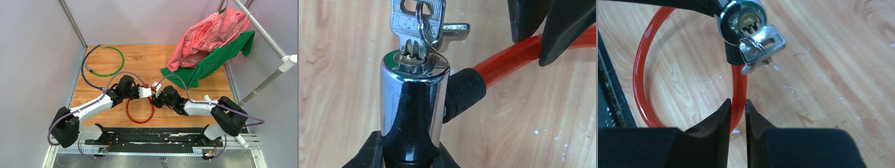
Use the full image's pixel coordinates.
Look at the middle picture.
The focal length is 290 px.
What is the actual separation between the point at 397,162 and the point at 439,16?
0.194ft

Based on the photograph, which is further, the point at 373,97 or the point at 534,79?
the point at 373,97

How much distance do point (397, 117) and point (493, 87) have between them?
0.454ft

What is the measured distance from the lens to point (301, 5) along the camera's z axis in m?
0.297

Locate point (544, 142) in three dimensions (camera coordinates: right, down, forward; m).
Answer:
(0.071, 0.043, 0.216)

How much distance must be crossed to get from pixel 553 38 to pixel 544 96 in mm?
93

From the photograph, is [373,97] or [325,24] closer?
[373,97]

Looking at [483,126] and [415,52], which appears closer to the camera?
[415,52]

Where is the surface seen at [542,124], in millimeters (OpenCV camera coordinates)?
(69, 30, 216)

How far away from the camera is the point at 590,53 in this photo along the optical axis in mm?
208

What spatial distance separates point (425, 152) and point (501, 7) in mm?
152

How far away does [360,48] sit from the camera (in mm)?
271

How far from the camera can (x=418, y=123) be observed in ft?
0.334

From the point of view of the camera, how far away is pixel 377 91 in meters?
0.264

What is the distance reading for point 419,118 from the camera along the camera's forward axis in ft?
0.329

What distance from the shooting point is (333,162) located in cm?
28.1

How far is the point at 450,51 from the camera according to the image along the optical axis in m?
0.241
